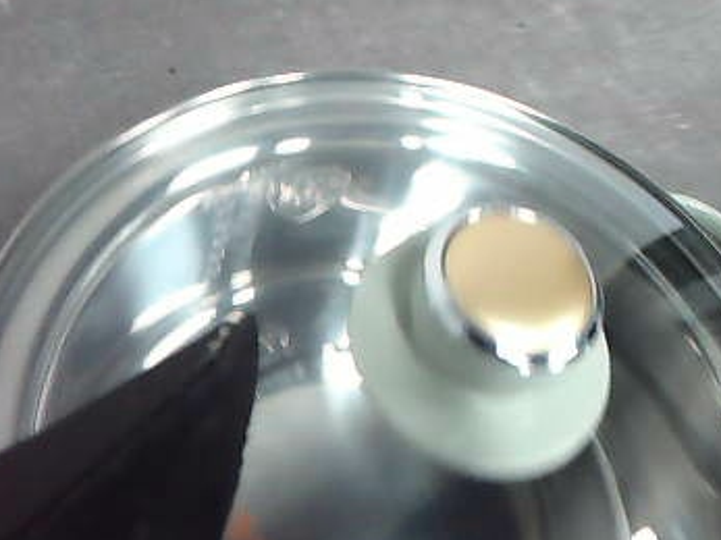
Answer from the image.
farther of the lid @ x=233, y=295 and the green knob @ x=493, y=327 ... the lid
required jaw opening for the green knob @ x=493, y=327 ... 5.9 cm
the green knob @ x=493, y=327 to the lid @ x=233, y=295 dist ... 12.5 cm
